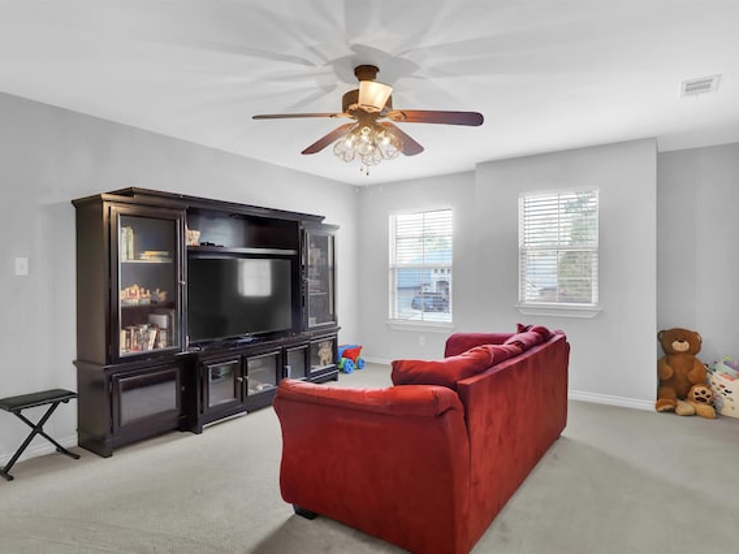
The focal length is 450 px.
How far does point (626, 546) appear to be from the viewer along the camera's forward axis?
213 centimetres

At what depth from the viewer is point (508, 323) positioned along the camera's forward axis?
16.7 ft

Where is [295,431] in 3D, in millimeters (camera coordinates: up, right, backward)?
(-802, -381, -2367)

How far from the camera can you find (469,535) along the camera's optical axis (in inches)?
79.8

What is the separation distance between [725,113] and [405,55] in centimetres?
283

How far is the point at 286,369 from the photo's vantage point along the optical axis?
467 centimetres

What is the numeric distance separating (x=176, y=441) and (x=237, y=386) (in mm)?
704

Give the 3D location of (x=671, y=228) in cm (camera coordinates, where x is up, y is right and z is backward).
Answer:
(50, 313, -462)

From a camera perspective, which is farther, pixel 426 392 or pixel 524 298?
pixel 524 298

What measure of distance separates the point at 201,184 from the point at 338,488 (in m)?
3.39

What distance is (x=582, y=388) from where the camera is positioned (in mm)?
4667

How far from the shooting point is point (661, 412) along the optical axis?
418 centimetres

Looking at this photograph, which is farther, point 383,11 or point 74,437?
point 74,437

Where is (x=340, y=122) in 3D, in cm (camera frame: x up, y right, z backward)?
(130, -24, -384)

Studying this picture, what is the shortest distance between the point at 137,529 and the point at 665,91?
431cm

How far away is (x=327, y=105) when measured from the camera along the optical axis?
351 centimetres

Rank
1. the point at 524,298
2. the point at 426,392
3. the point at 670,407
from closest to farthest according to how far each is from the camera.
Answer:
the point at 426,392 < the point at 670,407 < the point at 524,298

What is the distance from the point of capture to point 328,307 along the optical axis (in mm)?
5494

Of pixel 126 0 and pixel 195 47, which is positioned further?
pixel 195 47

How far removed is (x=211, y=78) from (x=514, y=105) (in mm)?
2212

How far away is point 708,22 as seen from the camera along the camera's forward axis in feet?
7.54

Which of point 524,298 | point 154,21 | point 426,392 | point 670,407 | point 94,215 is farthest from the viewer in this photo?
point 524,298

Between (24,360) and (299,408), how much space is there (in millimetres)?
2369
